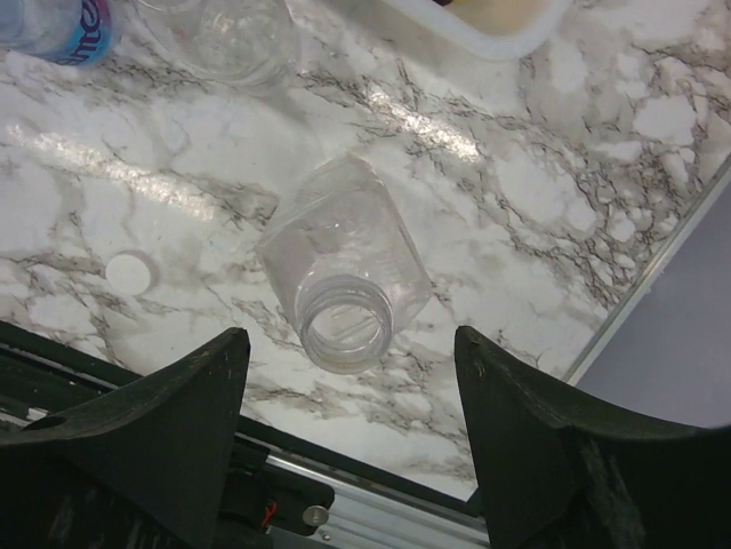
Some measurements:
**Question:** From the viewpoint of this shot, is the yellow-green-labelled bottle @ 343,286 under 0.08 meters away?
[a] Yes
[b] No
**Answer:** [b] No

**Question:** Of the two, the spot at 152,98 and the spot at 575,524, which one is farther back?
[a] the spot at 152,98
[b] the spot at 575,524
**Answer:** [a] the spot at 152,98

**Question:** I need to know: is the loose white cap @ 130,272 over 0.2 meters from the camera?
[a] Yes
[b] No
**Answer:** [a] Yes

